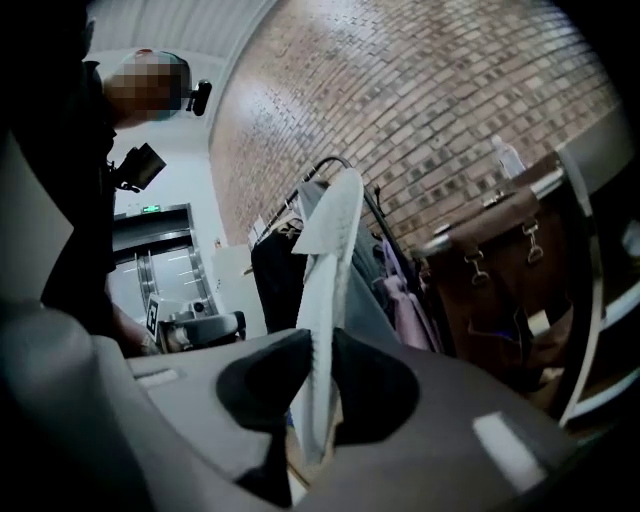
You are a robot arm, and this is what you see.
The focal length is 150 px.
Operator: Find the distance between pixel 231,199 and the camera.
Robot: Pixel 231,199 sits about 199.9 centimetres away.
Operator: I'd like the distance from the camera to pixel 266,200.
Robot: 134.6 centimetres, roughly.
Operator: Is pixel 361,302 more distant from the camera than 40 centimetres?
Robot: nope
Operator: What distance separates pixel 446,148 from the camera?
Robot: The camera is 42.7 centimetres from pixel 446,148.
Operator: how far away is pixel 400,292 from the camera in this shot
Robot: Close to 39.2 centimetres.
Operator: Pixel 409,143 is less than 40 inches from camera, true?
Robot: yep
